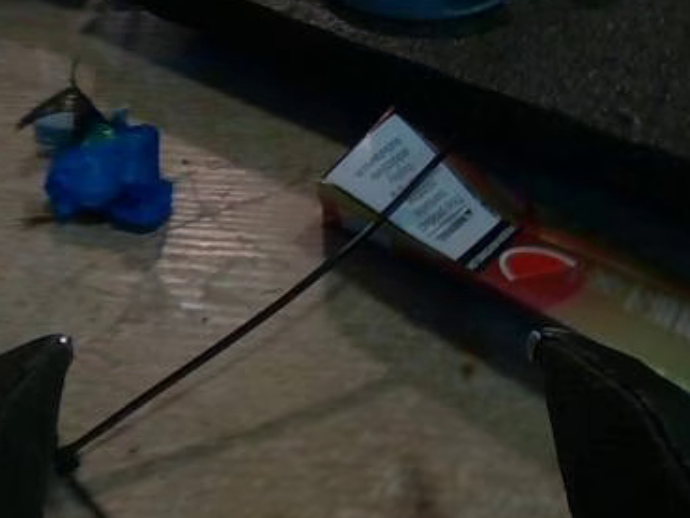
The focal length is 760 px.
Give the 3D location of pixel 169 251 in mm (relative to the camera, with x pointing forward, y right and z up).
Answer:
(202, -48, 2)

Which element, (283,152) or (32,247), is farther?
(283,152)

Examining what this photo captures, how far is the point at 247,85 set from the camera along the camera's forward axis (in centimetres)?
25.8

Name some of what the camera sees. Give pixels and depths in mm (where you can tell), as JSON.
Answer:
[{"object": "tube", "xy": [472, 230], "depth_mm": 178}, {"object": "thin black wire", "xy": [245, 324]}]

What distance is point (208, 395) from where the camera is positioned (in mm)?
175

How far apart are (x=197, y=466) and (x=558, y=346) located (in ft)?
0.303

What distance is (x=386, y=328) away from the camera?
193mm

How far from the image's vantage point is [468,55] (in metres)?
0.205

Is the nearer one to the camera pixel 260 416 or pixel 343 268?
pixel 260 416

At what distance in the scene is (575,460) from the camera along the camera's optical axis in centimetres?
9.7

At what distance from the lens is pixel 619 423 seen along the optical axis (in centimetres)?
8.8

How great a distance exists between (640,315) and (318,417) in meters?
0.071

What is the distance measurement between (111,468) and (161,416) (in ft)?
0.054

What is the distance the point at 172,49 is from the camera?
27.2cm

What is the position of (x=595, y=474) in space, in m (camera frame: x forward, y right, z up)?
(0.092, 0.028, -0.025)

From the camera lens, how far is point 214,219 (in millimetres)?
212

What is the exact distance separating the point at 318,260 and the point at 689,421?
0.425ft

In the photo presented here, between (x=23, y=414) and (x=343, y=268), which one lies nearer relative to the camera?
(x=23, y=414)
